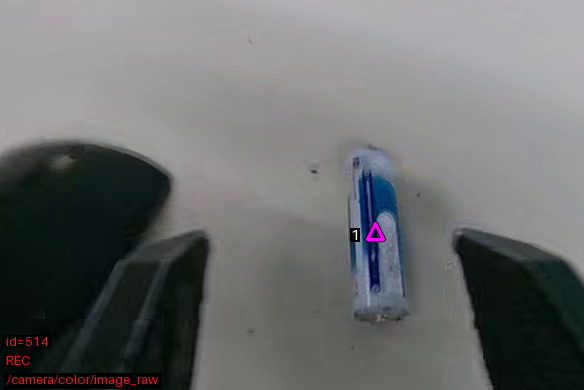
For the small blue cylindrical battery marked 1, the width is 13 mm.
